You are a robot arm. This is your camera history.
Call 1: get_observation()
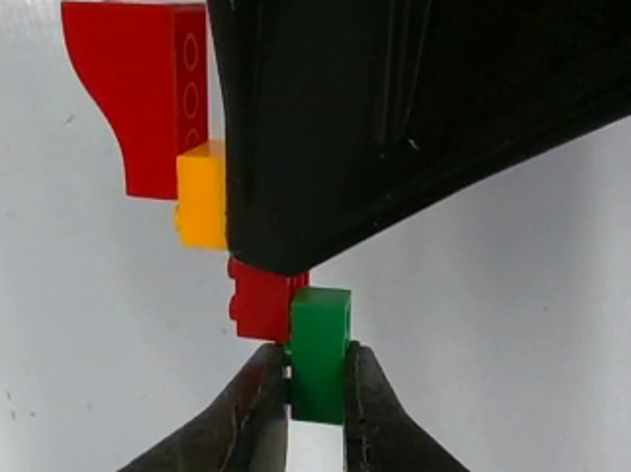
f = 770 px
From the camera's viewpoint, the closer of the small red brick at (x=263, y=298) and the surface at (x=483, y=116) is the surface at (x=483, y=116).
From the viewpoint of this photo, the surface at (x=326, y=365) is 134 mm away.
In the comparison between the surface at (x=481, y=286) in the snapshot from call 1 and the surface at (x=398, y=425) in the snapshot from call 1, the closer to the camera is the surface at (x=398, y=425) in the snapshot from call 1.
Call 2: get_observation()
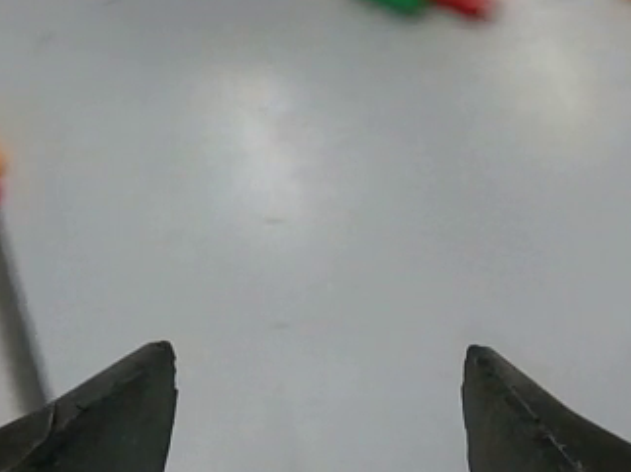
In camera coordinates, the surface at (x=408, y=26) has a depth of 304 mm.
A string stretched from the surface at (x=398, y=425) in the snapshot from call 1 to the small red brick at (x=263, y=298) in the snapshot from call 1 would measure 41 mm.
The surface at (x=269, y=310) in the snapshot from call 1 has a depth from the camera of 134 mm.
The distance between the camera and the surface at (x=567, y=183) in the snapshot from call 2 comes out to 288 mm.
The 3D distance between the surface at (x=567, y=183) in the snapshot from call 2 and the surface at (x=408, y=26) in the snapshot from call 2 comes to 87 mm.
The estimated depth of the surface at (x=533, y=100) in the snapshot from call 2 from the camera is 292 mm.
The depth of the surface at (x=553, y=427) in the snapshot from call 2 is 99 mm.
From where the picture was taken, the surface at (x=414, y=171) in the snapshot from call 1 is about 105 mm away.
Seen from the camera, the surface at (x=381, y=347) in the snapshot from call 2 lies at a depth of 303 mm.
